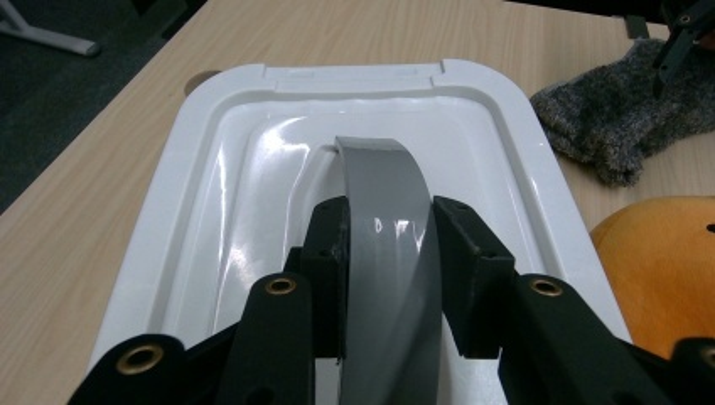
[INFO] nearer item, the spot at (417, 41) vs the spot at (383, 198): The spot at (383, 198).
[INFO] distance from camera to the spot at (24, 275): 27.0 cm.
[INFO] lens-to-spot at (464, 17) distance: 43.8 cm.
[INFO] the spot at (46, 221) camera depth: 29.5 cm.
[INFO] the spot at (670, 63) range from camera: 23.8 cm.
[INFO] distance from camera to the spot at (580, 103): 31.4 cm.
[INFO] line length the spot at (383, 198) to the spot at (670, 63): 25.7 cm.
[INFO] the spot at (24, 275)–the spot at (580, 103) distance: 46.5 cm.
